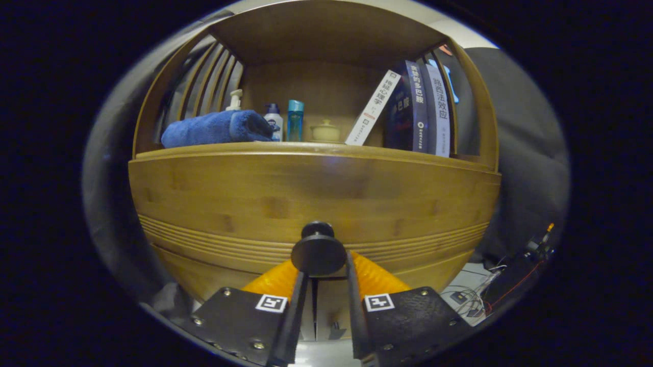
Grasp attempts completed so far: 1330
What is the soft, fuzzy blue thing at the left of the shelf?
A rolled or folded towel.

What's the camera depth reading for the surface at (406,107)?
29.5 centimeters or so.

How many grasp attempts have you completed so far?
1330 grasp attempts.

Along the viewing direction, how far away is the point at (306,148)?
The depth is 12.2 centimeters.

Estimate, in the real 3D scene, the distance from the point at (306,148) to the point at (234,99).
About 38.5 centimeters, straight-line.

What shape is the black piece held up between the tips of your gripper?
Its front face is round, like a disc.

Who is nearer to the camera, the point at (234,99) or the surface at (381,183)?
Looks like the surface at (381,183).

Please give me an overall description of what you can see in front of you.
I see a wooden cabinet with an open shelf holding a blue towel, some bottles, a small lidded pot and several books. My black and orange gripper is in front of it, and some cables lie on the floor to the right. The view is circular, with dark edges around it.

